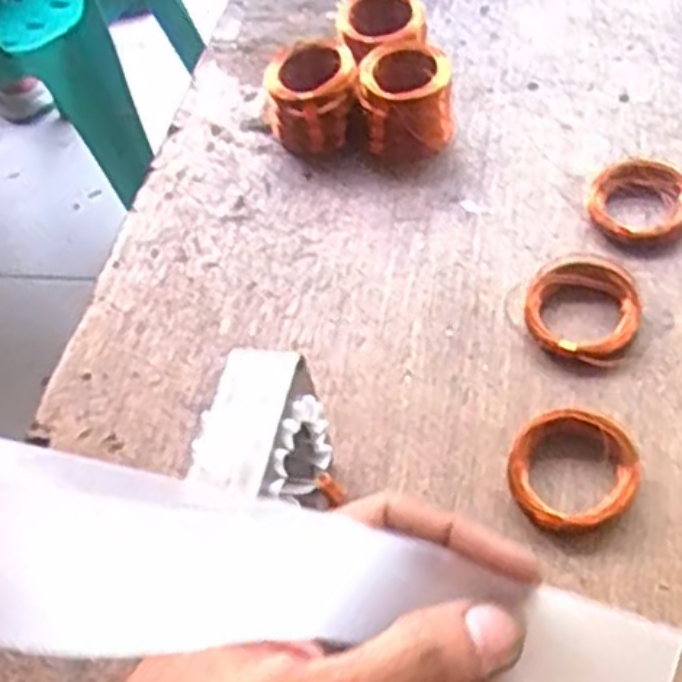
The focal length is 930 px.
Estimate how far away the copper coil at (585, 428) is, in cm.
37.0
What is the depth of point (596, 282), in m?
0.416
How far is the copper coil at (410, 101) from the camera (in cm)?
50.9
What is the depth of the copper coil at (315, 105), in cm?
51.4
